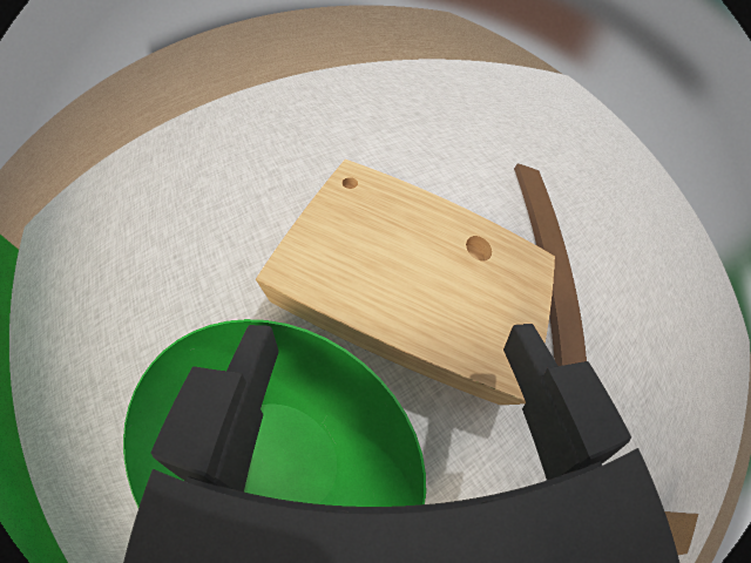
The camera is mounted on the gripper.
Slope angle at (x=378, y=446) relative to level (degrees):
50 deg
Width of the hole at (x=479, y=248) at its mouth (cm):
1.9 cm
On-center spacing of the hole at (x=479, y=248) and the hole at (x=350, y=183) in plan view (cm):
9.5 cm
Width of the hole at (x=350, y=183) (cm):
1.1 cm
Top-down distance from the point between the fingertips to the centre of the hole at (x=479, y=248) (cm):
8.8 cm
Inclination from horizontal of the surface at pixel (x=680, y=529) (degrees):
58 deg
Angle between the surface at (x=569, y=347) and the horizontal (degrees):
0 deg
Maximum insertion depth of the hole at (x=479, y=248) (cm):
1.1 cm
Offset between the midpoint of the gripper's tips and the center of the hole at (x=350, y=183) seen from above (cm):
11.1 cm
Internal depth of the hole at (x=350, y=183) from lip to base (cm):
0.7 cm
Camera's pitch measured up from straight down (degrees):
25 deg
